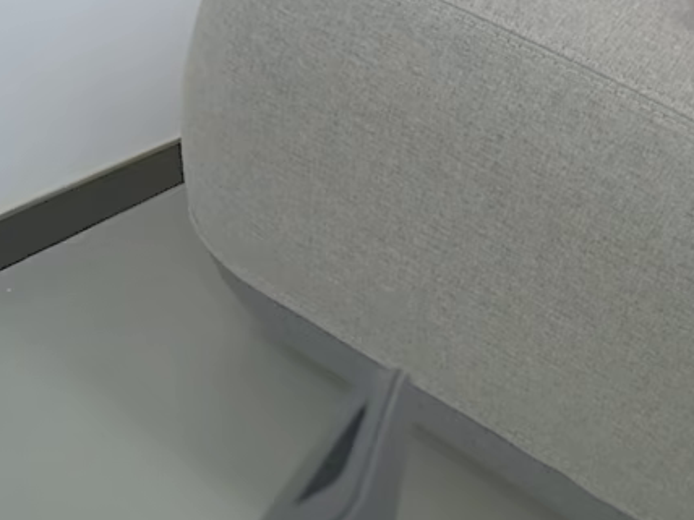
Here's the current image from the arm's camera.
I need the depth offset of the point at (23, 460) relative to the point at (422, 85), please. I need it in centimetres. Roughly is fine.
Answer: 17 cm
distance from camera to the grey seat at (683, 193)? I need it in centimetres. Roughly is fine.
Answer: 31 cm
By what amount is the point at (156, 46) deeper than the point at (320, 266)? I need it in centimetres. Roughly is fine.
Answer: 22 cm
